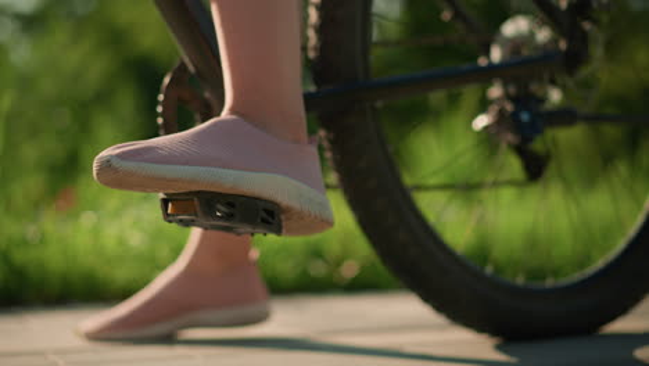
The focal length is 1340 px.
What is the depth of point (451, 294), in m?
1.689
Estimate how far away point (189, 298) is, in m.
1.741
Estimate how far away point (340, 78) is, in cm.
165.7
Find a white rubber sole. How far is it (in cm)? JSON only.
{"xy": [222, 180], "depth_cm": 132.3}
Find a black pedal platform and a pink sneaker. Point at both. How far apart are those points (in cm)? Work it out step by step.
Black pedal platform: at (222, 212), depth ≈ 134.0 cm
Pink sneaker: at (225, 169), depth ≈ 133.9 cm
Offset across the image ≈ 4.3 cm
Depth offset = 134.0 − 133.9 = 0.1 cm
Straight-line distance = √(offset across the image² + depth offset²) = √(4.3² + 0.1²) = 4.3 cm
